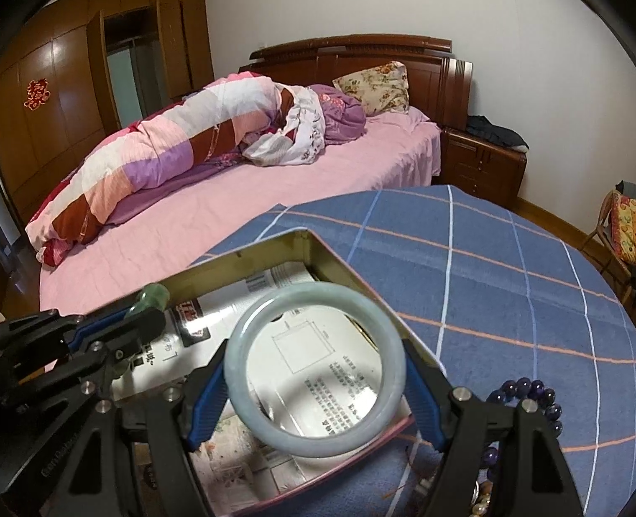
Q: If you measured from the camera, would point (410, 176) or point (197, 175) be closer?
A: point (197, 175)
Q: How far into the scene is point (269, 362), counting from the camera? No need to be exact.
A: 16 cm
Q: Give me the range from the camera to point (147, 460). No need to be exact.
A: 9 cm
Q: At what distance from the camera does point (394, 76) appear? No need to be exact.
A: 122 cm
